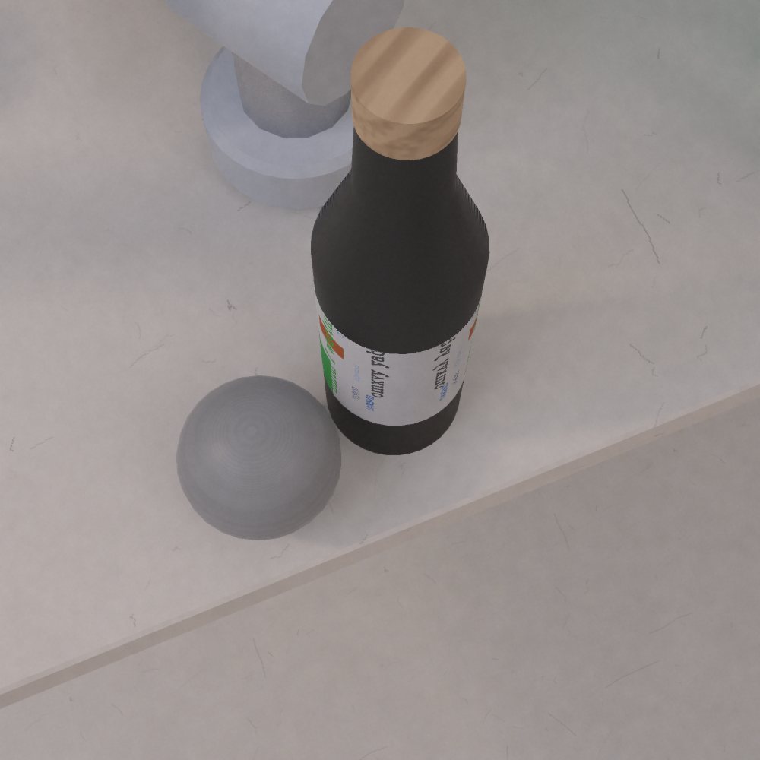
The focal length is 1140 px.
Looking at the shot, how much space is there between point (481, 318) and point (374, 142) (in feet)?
0.751

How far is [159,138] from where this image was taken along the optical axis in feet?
1.833

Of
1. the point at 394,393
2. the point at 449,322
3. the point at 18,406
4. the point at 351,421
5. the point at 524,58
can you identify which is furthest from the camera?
the point at 524,58

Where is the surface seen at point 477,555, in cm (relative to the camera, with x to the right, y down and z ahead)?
(10.8, 19.4, 126.1)

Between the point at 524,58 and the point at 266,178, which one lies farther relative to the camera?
the point at 524,58

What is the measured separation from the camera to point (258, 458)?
431 millimetres

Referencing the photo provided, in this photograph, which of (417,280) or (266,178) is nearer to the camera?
(417,280)

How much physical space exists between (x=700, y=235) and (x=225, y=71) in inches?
9.29

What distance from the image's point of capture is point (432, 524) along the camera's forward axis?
19.84 inches

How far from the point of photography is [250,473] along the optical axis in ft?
1.415

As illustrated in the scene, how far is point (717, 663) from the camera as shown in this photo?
1.220m

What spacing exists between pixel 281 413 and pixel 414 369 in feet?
0.201

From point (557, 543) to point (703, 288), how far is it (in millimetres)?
770

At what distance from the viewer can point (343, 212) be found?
35.2cm

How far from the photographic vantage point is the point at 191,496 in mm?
447

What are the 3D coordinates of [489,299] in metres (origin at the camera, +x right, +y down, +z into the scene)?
(0.050, -0.037, 0.528)

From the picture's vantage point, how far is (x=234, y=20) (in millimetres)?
442

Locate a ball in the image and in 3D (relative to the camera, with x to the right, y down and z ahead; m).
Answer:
[258,457], at (-0.046, 0.029, 0.431)
